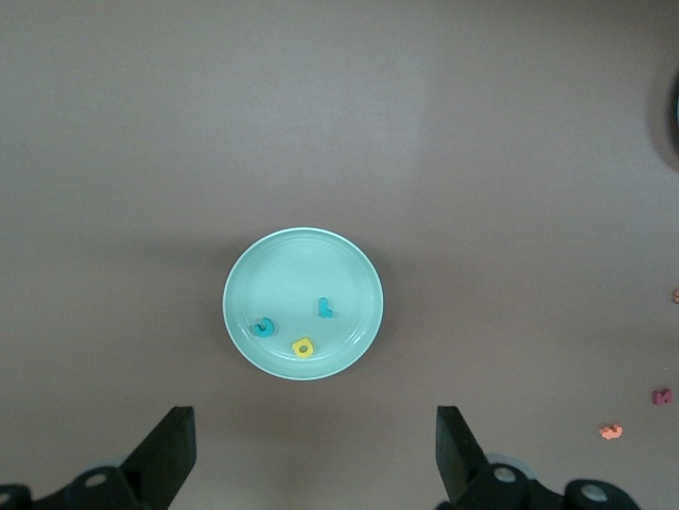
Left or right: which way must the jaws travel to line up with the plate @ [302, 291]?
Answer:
Left.
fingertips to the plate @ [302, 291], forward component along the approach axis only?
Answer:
Around 36.6 centimetres.
